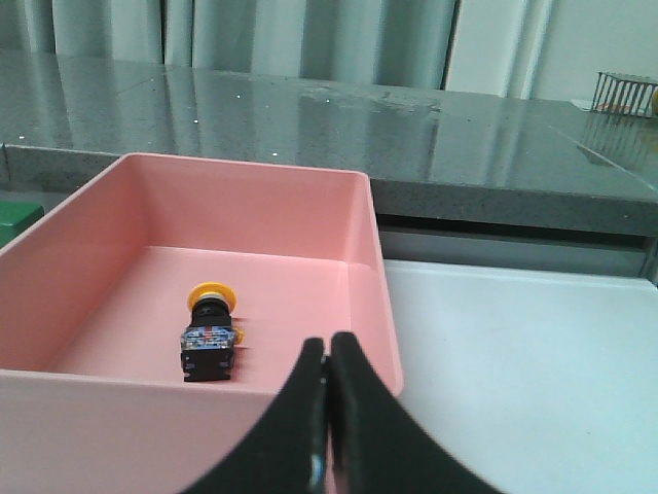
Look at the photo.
Input: How far back from the lens is the spot at 199,228? Answer in a sentence.
Output: As far as I can tell, the spot at 199,228 is 20.9in from the camera.
Input: Camera-wise, the spot at 387,310 or the spot at 548,294, which is closer? Answer in a sentence.
Output: Between the spot at 387,310 and the spot at 548,294, the one closer to the camera is the spot at 387,310.
Input: what is distance of the spot at 647,97 to the camera
Answer in a sentence.
Output: As far as I can tell, the spot at 647,97 is 39.5in from the camera.
